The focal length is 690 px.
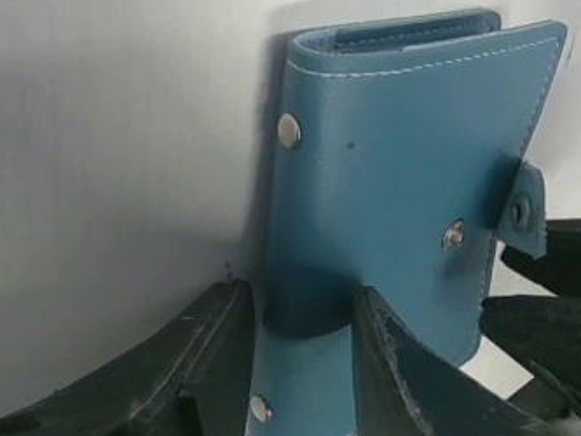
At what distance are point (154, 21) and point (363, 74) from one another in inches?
1.63

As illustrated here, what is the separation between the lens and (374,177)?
0.480 feet

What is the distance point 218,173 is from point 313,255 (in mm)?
29

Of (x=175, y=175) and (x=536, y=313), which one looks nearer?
(x=175, y=175)

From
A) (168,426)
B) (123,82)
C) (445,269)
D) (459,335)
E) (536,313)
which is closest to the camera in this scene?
(168,426)

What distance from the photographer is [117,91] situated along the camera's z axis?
0.11 metres

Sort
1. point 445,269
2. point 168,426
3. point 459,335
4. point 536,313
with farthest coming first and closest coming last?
point 459,335 → point 445,269 → point 536,313 → point 168,426

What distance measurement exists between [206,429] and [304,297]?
0.191 ft

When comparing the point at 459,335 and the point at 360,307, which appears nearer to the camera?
the point at 360,307

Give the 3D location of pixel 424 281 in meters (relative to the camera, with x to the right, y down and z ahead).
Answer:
(0.035, 0.017, 0.179)

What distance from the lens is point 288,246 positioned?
5.81 inches

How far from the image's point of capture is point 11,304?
117 mm

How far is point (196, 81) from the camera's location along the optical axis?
12.1 cm

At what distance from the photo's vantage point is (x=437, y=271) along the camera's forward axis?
0.18 m

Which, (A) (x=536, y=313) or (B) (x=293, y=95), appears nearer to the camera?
(B) (x=293, y=95)

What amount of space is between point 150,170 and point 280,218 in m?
0.03

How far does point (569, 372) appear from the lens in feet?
0.54

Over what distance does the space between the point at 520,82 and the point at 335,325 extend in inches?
2.93

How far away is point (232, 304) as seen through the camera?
0.13 m

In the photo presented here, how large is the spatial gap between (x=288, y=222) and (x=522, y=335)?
6.8 cm

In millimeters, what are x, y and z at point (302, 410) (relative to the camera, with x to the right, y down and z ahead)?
(3, 50, 176)

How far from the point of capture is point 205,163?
0.13m

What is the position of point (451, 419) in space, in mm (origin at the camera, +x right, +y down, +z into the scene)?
(18, 22, 74)
